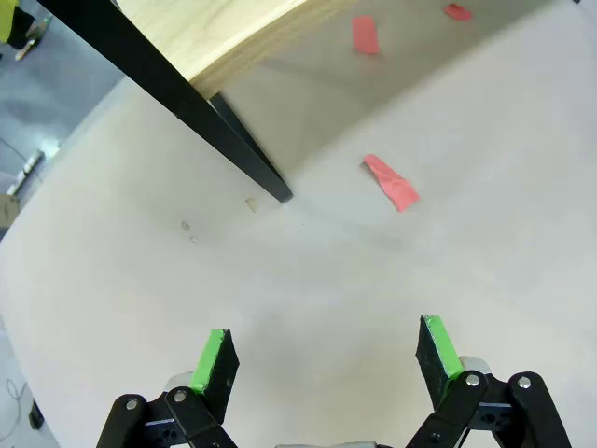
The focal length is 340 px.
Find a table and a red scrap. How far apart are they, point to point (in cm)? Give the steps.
Table: pixel (279, 281), depth ≈ 24.7 cm
Red scrap: pixel (390, 180), depth ≈ 24.1 cm
Gap in the image plane ≈ 11.0 cm
Depth gap = 24.7 - 24.1 = 0.6 cm
Straight-line distance = √(gap in the image plane² + depth gap²) = √(11.0² + 0.6²) = 11.0 cm
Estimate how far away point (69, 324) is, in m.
0.282
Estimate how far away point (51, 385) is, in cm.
28.0
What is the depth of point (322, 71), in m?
0.264
